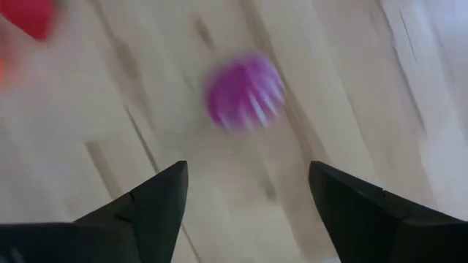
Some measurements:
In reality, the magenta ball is six centimetres wide.
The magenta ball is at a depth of nineteen centimetres.
